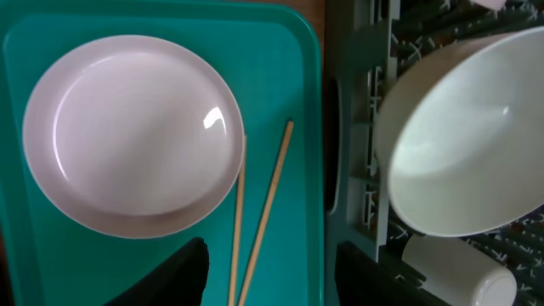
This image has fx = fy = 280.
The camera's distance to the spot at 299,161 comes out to 31.7 cm.
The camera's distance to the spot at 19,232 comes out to 24.7 cm.
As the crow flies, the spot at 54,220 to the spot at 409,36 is 42.3 cm.
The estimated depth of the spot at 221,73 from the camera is 28.3 cm.
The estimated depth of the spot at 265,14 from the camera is 27.9 cm.
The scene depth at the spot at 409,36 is 32.1 cm.
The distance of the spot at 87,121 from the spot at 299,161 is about 21.5 cm.
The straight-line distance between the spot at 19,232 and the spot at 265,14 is 30.9 cm.
